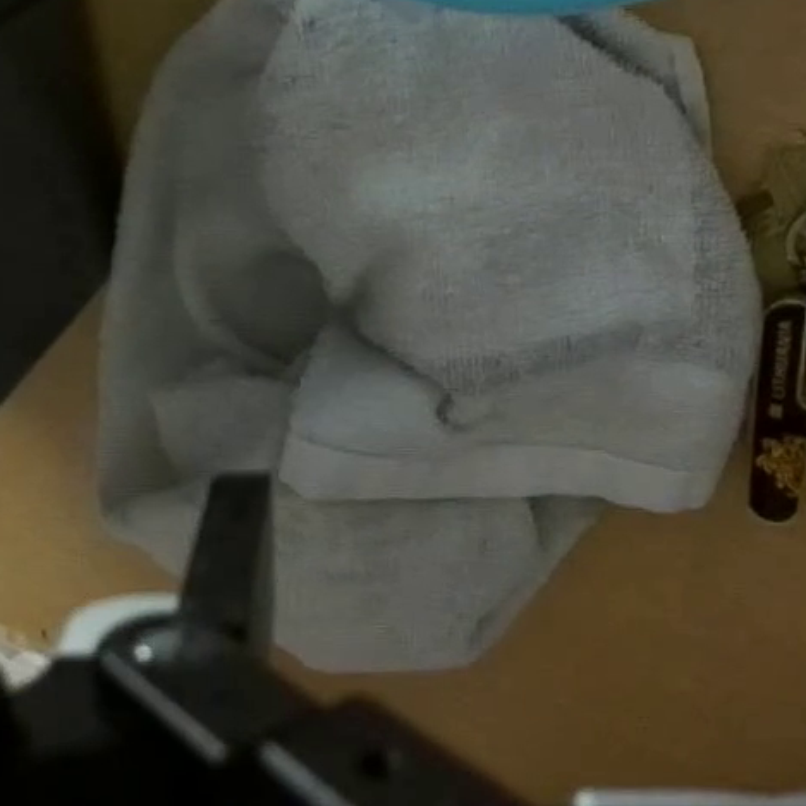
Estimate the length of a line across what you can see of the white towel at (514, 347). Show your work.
Real size ≈ 17.7 cm
Endpoints: (111, 282), (747, 386)
Size in pixels = √((747 - 111)² + (386 - 282)²) = 644 px
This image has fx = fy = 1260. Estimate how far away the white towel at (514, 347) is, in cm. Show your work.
Distance = focal length × real size / size in pixels = 1260 × 17.7 / 644 = 34.6 cm
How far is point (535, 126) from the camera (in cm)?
31.2
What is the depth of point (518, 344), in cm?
33.3
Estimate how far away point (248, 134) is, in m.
0.332
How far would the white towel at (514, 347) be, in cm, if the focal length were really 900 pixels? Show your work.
Distance = focal length × real size / size in pixels = 900 × 17.7 / 644 = 24.7 cm
